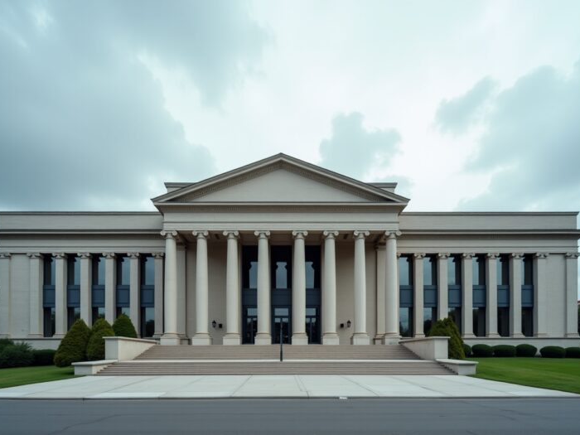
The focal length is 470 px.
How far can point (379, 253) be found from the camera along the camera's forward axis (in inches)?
1776

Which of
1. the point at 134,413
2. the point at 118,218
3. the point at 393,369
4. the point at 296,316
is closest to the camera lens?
the point at 134,413

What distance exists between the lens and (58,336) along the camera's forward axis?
43.8 meters

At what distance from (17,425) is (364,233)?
3091 cm

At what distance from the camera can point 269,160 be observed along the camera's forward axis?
40.4m

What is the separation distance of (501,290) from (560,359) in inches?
310

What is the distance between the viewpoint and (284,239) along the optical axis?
44310 mm

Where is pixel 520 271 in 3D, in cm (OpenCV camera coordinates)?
(2245, 525, 4610)

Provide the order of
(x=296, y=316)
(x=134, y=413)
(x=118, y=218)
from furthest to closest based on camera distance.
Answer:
(x=118, y=218)
(x=296, y=316)
(x=134, y=413)

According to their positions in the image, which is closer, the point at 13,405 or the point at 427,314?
the point at 13,405

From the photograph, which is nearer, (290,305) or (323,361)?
(323,361)

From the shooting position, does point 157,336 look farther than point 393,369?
Yes

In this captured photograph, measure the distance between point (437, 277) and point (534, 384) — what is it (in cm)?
2443

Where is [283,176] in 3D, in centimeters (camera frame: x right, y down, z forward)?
(-54, -353, 4106)

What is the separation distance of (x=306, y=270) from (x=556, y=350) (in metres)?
23.9

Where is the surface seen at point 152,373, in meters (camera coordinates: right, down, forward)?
(-7.92, 9.00, 27.23)

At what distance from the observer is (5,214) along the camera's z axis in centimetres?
4550

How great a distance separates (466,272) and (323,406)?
1341 inches

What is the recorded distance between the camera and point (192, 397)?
1774cm

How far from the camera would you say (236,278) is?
131 feet

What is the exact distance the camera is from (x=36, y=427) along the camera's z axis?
1195 centimetres

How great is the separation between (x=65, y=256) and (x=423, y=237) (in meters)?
34.7

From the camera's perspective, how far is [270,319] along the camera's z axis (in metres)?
44.8
